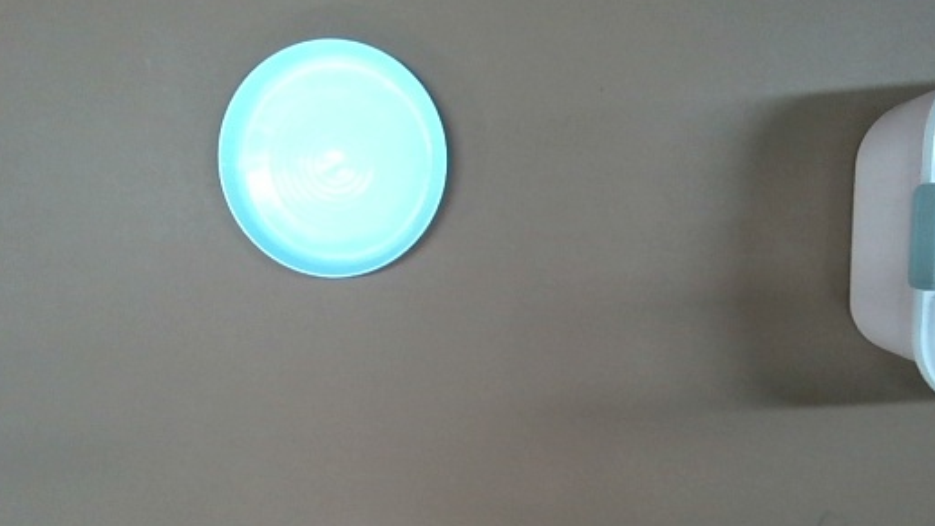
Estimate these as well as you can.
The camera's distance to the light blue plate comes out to 57.0cm.
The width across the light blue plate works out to 18.3cm.
